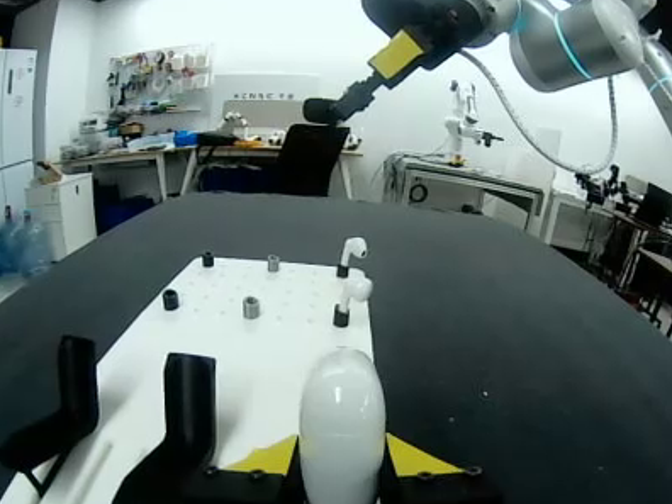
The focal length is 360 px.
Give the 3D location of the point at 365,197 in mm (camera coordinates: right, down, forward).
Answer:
(253, -472, 3071)

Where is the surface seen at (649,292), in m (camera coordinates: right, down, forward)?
(3.095, 0.263, 2.529)

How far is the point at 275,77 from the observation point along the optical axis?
9.234ft

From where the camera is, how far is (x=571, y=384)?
0.196m

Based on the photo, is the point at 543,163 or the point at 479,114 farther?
the point at 479,114

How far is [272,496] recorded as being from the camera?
6.8cm

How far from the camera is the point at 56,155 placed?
254.0 centimetres

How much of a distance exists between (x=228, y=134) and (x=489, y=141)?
76.70 inches

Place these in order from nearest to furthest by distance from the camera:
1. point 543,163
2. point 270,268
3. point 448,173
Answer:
point 270,268, point 448,173, point 543,163

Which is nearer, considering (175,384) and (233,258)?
(175,384)

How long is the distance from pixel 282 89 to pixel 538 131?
2247 millimetres

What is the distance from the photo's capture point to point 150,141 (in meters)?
2.533

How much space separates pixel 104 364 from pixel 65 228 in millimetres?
2631

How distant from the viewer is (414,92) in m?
2.781

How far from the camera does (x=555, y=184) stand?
2.822m

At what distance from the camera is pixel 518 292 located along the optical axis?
13.26 inches

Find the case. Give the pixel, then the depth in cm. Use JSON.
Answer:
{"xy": [341, 428], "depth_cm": 7.7}

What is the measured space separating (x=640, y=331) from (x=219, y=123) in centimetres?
323.0
